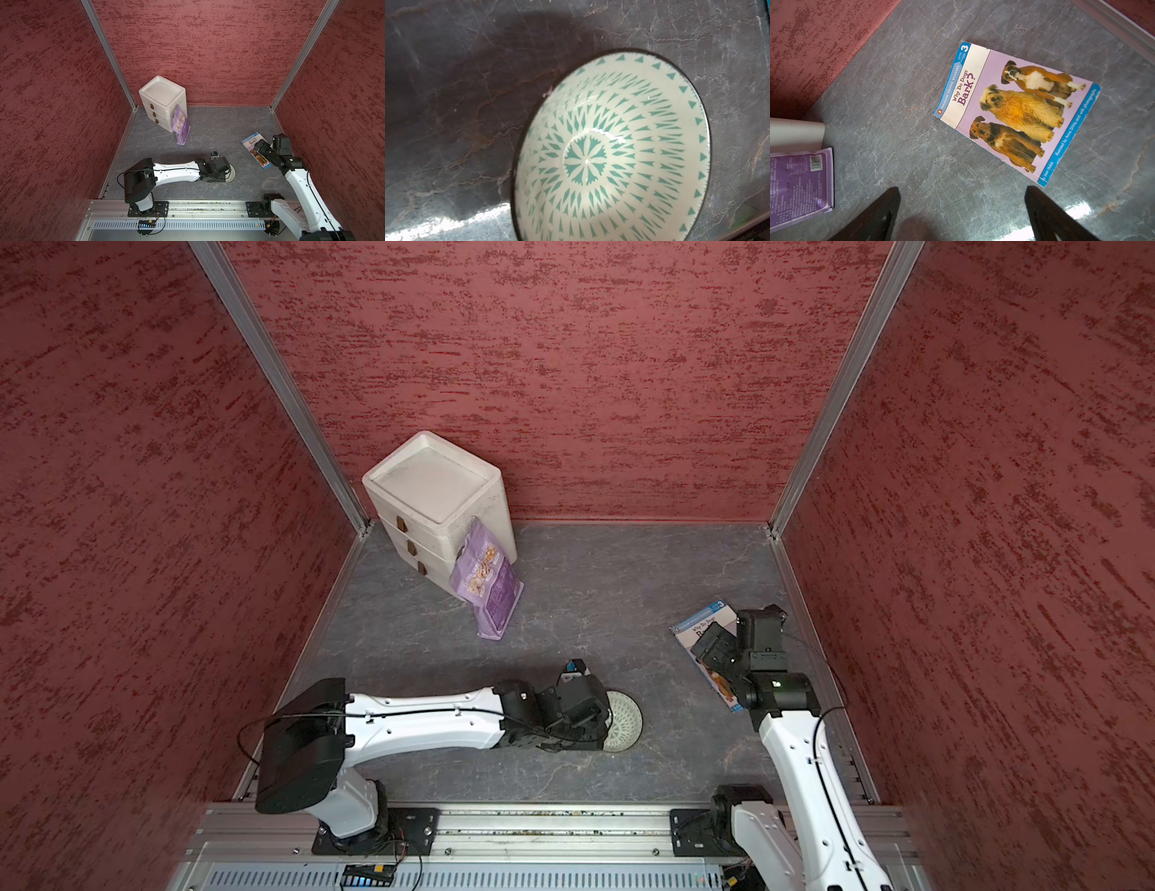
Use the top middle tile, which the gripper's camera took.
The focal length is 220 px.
What's the straight distance from the point at [405, 91] over to the breakfast bowl located at [611, 167]?
a) 5.2 inches b) 8.0 inches
a
Less than 11 inches from the camera: is that where the point at [705, 26] is?
a) No b) Yes
b
Measured from the camera, is the breakfast bowl located at [611, 167] farther than the point at [547, 131]?
a) No b) Yes
b
